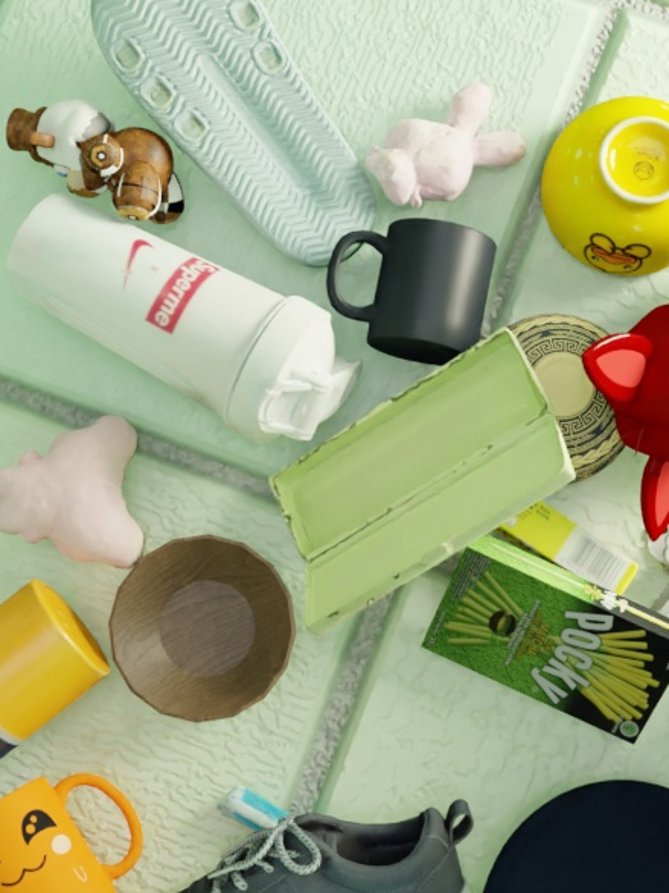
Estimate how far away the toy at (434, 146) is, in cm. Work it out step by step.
Opposite edges: (366, 168), (492, 92)
True size across the line of sight ~ 9.7 cm
Size in the image = sqrt((492 - 366)**2 + (168 - 92)**2) = 147 px
Focal length ~ 1400 px
Depth = focal length * true size / size in the image = 1400 * 9.7 / 147 = 92.4 cm
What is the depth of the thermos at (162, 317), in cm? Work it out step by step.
Opposite edges: (14, 236), (344, 400)
True size across the line of sight ~ 23.2 cm
Size in the image = sqrt((344 - 14)**2 + (400 - 236)**2) = 369 px
Depth = focal length * true size / size in the image = 1400 * 23.2 / 369 = 88.0 cm
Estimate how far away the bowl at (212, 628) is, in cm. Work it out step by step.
Opposite edges: (201, 535), (201, 722)
True size across the line of sight ~ 11.9 cm
Size in the image = 722 - 535 = 187 px
Depth = focal length * true size / size in the image = 1400 * 11.9 / 187 = 89.1 cm
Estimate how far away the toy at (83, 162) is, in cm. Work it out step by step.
Opposite edges: (8, 115), (184, 198)
True size across the line of sight ~ 12.5 cm
Size in the image = sqrt((184 - 8)**2 + (198 - 115)**2) = 195 px
Depth = focal length * true size / size in the image = 1400 * 12.5 / 195 = 89.7 cm
